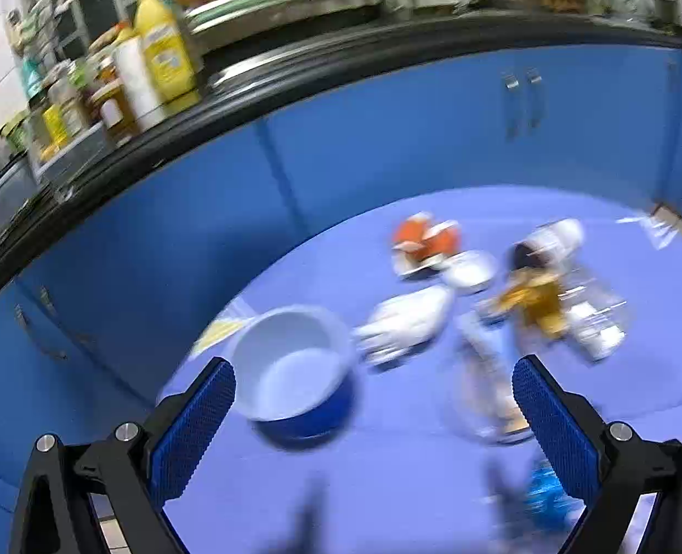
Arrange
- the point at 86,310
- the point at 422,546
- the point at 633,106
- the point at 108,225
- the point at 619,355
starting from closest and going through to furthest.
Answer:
the point at 422,546
the point at 619,355
the point at 108,225
the point at 86,310
the point at 633,106

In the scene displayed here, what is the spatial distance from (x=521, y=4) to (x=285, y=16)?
0.748m

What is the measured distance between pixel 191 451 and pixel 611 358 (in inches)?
10.06

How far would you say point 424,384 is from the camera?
0.718 feet

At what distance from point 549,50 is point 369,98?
0.333 meters

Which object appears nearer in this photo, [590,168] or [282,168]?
[282,168]

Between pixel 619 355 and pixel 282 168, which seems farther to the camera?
pixel 282 168

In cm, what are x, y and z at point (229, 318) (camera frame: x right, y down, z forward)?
(-10.8, 4.0, 31.5)

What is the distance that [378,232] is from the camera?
35.0 cm

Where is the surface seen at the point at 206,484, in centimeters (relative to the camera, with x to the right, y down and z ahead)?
(-10.1, 14.9, 19.8)

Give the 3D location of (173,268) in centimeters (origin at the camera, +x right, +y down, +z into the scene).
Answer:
(-19.9, -0.9, 36.7)

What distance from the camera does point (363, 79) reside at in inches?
12.80

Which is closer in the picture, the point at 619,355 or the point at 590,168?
the point at 619,355

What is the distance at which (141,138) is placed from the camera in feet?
0.924

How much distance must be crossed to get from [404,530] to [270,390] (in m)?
0.138

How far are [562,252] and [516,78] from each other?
0.326 m

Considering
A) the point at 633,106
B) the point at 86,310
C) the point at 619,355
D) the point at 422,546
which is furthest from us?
the point at 633,106

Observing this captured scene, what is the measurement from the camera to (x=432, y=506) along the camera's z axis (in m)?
0.157

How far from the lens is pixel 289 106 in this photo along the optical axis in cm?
31.7

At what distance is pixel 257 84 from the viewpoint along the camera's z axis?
297mm

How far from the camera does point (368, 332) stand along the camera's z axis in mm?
226

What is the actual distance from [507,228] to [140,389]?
554 millimetres

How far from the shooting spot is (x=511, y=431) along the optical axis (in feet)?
0.554
